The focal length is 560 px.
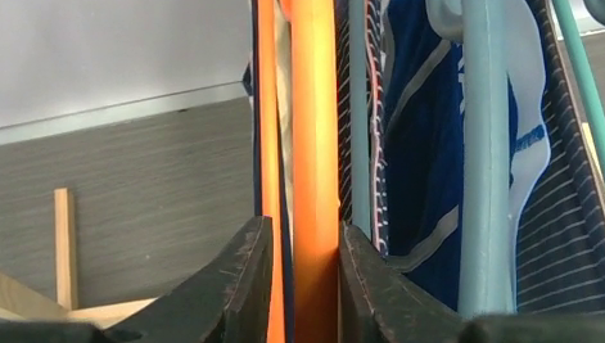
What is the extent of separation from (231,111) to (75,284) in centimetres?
24.9

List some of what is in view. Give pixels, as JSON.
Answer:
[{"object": "orange hanger", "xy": [314, 177]}]

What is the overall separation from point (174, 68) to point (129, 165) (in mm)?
116

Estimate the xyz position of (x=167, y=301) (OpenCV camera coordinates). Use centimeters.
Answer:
(-2.2, 2.1, 9.0)

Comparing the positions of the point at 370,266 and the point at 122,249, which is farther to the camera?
the point at 122,249

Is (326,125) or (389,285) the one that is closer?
(389,285)

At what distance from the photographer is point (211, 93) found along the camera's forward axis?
648 mm

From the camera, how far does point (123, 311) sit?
0.508 m

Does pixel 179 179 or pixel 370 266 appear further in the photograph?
pixel 179 179

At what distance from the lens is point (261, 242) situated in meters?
0.121

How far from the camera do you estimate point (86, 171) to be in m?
0.597

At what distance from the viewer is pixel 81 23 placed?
0.505 meters

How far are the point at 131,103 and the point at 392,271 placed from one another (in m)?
0.580

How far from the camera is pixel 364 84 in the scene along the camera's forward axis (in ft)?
0.575

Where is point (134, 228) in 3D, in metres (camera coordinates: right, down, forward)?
(-0.175, 0.059, 0.579)

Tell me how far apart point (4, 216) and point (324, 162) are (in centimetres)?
53.8

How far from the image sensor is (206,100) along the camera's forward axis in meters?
0.644

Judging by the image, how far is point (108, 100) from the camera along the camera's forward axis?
0.625 m
